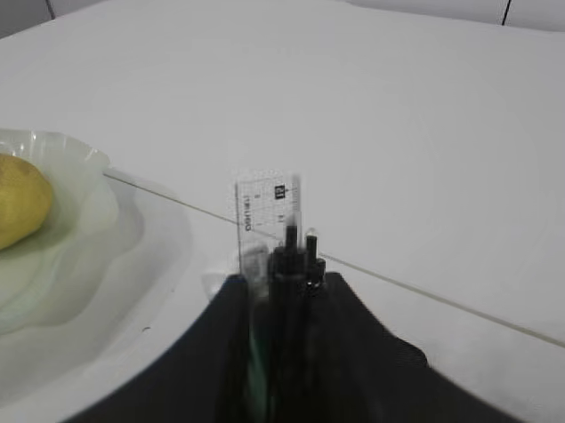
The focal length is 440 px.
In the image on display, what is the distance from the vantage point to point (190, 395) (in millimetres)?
67

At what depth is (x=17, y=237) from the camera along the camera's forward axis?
319 millimetres

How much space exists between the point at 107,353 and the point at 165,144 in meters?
0.231

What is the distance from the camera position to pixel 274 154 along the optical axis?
420 mm

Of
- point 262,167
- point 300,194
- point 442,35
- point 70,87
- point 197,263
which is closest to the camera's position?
point 197,263

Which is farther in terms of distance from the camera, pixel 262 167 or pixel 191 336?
pixel 262 167

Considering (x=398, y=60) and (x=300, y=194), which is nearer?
(x=300, y=194)

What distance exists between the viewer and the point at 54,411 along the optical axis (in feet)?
0.789

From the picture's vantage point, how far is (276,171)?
0.399 metres

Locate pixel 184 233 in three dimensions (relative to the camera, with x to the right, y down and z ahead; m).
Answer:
(-0.076, 0.017, 0.341)

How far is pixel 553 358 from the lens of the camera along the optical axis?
0.829ft

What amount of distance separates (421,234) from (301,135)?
170 mm

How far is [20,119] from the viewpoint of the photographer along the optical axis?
0.488m

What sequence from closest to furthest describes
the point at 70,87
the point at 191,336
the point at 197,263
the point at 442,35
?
the point at 191,336 < the point at 197,263 < the point at 70,87 < the point at 442,35

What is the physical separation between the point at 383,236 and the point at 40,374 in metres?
0.239

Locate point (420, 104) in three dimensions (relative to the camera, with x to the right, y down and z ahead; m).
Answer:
(0.153, -0.119, 0.480)

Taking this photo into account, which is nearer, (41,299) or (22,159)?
(41,299)

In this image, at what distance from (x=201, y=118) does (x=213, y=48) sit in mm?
203

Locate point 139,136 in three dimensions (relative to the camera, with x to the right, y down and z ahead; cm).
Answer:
(-14.9, -7.8, 45.3)

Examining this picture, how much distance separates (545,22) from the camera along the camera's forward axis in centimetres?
63.1

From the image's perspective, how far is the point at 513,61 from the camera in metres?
0.554

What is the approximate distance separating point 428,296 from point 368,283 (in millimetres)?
39

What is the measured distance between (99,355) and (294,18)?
62.2 cm
